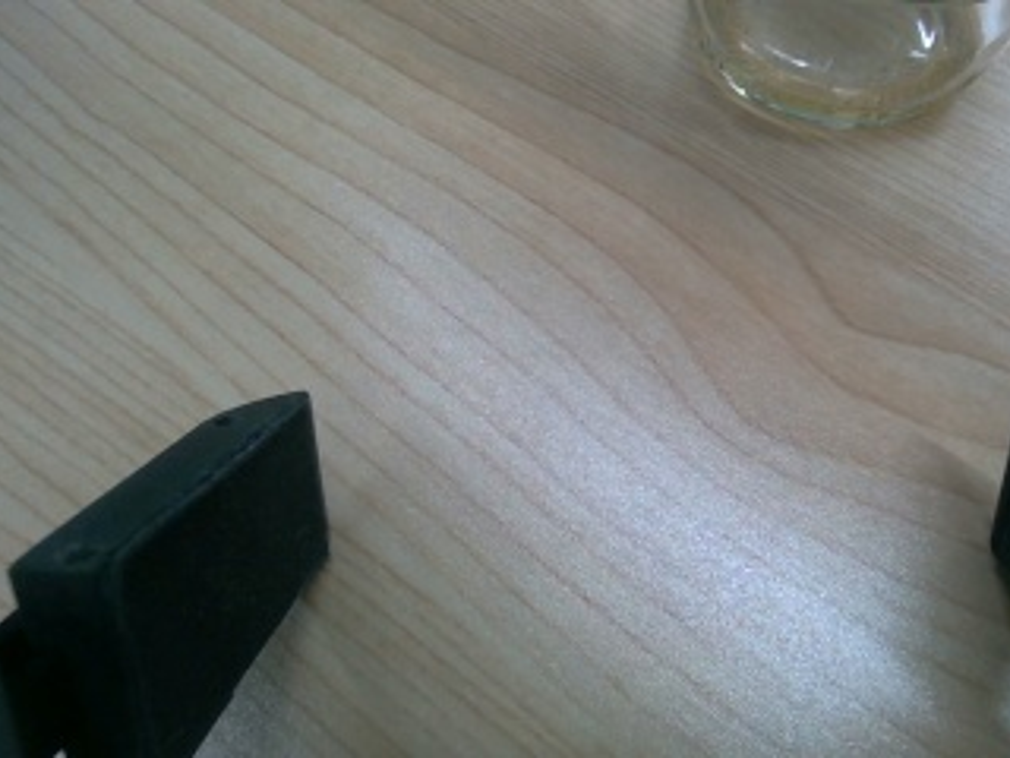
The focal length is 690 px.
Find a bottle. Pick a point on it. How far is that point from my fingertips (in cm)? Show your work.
Where the fingertips would meet: at (649, 418), depth ≈ 11.2 cm
Bottle: at (841, 64), depth ≈ 14.0 cm
Ahead = object depth − fingertip depth = 14.0 − 11.2 = 2.8 cm
Right of the fingertips ≈ 4.1 cm
Down from the fingertips ≈ -7.1 cm
Straight-line distance = √(ahead² + right² + down²) = √(2.8² + 4.1² + (-7.1)²) = 8.7 cm
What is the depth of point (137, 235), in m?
0.123
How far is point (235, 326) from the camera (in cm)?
11.5
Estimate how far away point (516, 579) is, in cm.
9.7
